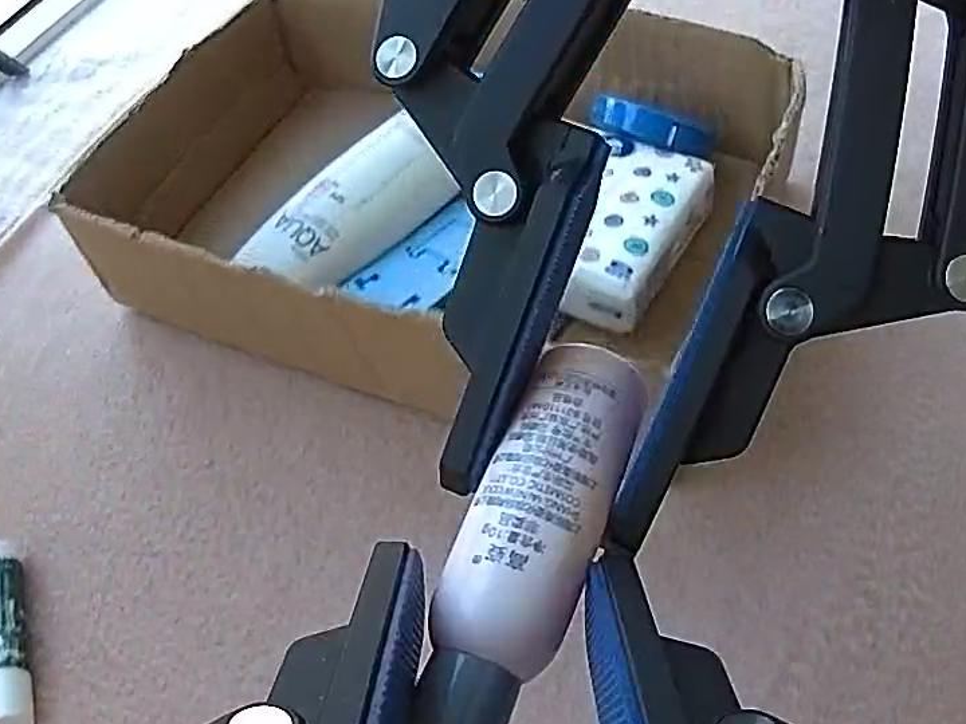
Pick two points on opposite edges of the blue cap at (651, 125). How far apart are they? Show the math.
True span ≈ 5.0 cm
Edge pixels: (591, 110), (714, 141)
Span in pixels = √((714 - 591)² + (141 - 110)²) = 127 px
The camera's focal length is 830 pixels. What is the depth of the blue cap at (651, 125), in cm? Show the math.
Distance = focal length × true span / span in pixels = 830 × 5.0 / 127 = 32.7 cm
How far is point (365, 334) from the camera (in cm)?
24.7
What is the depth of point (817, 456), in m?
0.261
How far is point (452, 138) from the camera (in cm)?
12.2
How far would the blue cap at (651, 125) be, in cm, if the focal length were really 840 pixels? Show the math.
Distance = focal length × true span / span in pixels = 840 × 5.0 / 127 = 33.1 cm
